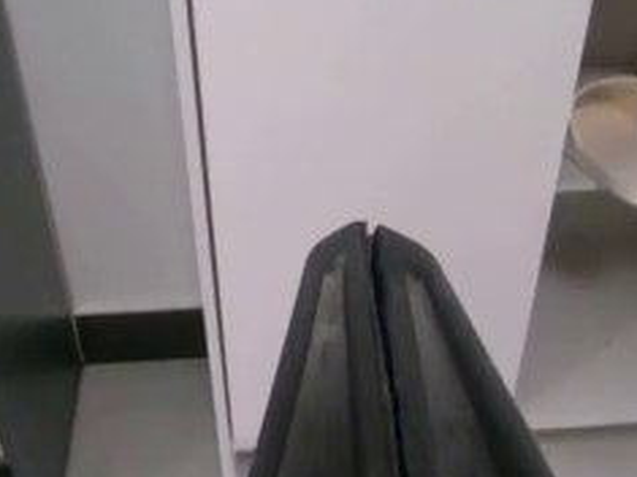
Input: Who's farther from the camera here, pixel column 134, row 269 or pixel column 594, row 142?
A. pixel column 134, row 269
B. pixel column 594, row 142
Output: A
Input: If I'm looking through this camera, how far away is pixel column 424, row 136?
A. 28.8 centimetres
B. 14.2 centimetres
C. 58.3 centimetres
Output: C
Input: How far off is pixel column 234, row 264 from whoever took this picture?
A. 62.5 centimetres
B. 42.8 centimetres
Output: A
Input: Seen from the camera, which is farther off, pixel column 199, row 166 or pixel column 39, row 88?
A. pixel column 199, row 166
B. pixel column 39, row 88
Output: B
Input: Can you tell how far pixel column 538, row 188 is from the camera?
A. 42.7 centimetres
B. 89.5 centimetres
C. 61.8 centimetres
Output: C
Input: Not the pixel distance, the real one: how far is pixel column 199, row 166 from pixel column 134, row 269?
A. 40.4 centimetres
B. 62.7 centimetres
C. 26.0 centimetres
Output: A
